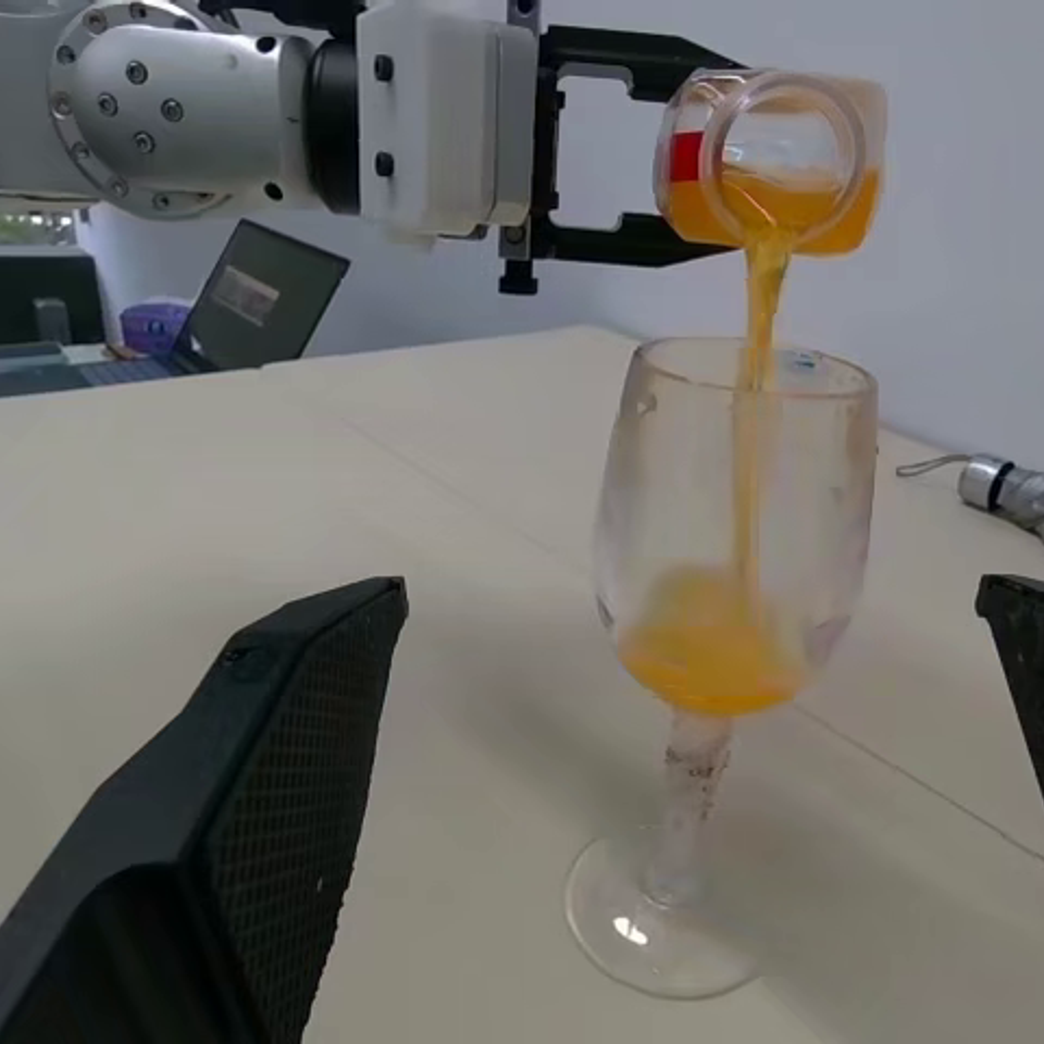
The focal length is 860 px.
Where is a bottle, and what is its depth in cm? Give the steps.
Pixel: (764, 151)
Opposite edges: (658, 148), (878, 171)
Apparent size = sqrt((878 - 658)**2 + (171 - 148)**2) = 221 px
Real size ~ 5.8 cm
Depth = focal length * real size / apparent size = 860 * 5.8 / 221 = 22.6 cm
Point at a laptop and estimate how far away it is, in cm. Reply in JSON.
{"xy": [272, 283], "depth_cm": 112.6}
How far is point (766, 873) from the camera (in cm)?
28.7
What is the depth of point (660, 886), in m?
0.275
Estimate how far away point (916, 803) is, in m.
0.324
